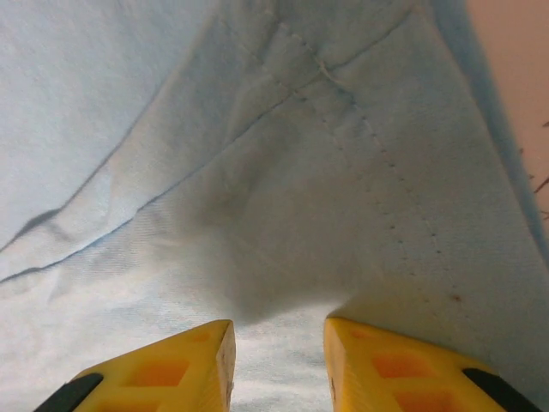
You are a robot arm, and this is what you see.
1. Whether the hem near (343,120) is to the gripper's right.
yes
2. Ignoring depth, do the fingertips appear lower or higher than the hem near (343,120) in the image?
lower
